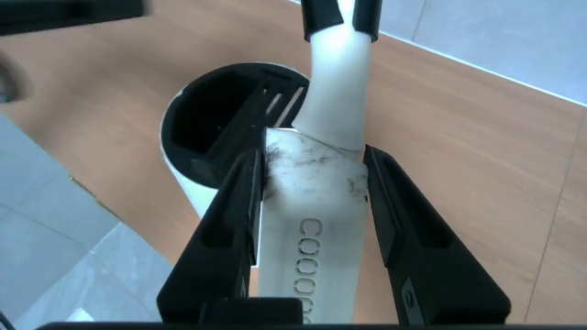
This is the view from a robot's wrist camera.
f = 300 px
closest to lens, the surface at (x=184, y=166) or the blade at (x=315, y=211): blade at (x=315, y=211)
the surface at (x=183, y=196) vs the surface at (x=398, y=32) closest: surface at (x=183, y=196)
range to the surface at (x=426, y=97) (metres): 0.508
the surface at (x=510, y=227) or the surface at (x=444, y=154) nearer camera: surface at (x=510, y=227)
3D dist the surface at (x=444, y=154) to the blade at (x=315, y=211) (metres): 0.388
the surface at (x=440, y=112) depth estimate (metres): 0.489
